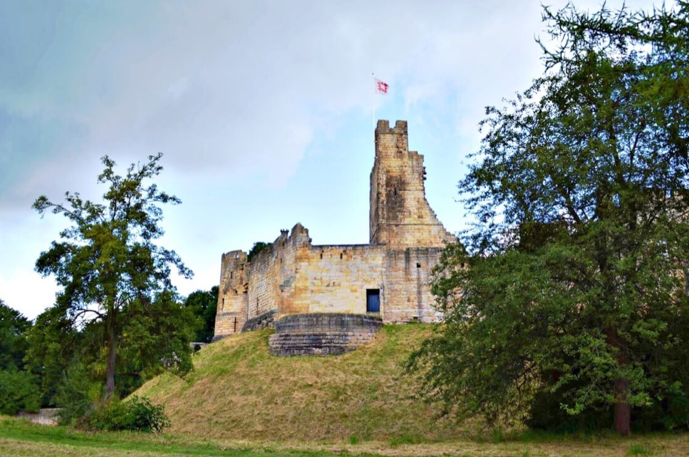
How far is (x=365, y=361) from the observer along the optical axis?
24371 millimetres

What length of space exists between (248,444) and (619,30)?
10.9m

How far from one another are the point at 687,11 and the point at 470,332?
24.3ft

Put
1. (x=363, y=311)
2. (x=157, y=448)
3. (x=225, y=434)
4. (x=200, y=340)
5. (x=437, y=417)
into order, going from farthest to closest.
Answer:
(x=200, y=340)
(x=363, y=311)
(x=225, y=434)
(x=437, y=417)
(x=157, y=448)

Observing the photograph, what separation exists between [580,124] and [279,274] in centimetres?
2039

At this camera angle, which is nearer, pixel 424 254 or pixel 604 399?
pixel 604 399

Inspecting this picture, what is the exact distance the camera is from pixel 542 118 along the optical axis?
581 inches

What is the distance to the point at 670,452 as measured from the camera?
11.1m

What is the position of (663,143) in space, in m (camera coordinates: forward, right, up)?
(12.65, 6.42, 1.71)

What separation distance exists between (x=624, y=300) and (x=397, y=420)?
9190 millimetres

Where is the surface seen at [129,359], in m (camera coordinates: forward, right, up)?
(17.78, -6.02, -3.67)

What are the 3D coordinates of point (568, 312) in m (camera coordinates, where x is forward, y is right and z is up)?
(12.98, 4.63, -1.73)

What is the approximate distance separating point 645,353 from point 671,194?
3.40 metres

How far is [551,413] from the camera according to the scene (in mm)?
14842

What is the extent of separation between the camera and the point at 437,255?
29.7m

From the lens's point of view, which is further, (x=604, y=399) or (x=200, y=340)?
(x=200, y=340)

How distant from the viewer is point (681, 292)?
13.2 m

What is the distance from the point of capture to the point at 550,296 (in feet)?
40.2

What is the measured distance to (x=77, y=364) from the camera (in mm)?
16913

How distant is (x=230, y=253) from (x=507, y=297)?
96.5 ft

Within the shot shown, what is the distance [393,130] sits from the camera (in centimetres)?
3419

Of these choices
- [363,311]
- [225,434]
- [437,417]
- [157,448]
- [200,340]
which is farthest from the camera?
[200,340]

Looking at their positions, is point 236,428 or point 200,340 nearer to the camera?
point 236,428
